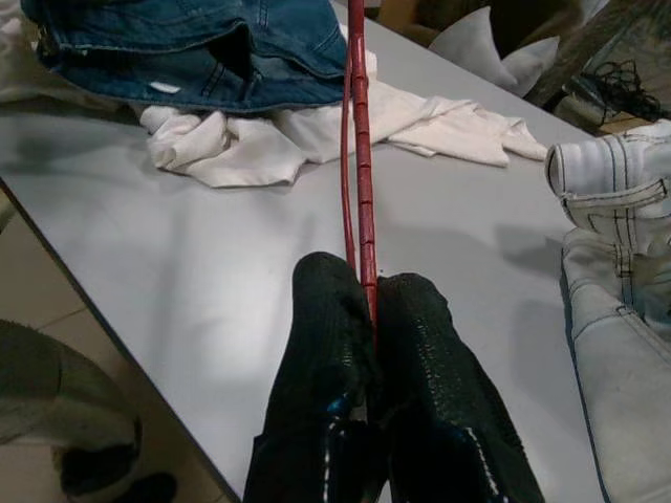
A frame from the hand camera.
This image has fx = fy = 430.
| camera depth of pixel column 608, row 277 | 367 mm |
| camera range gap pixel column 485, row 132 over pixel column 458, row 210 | 131 mm |
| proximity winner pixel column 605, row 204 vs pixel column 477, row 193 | pixel column 605, row 204 |
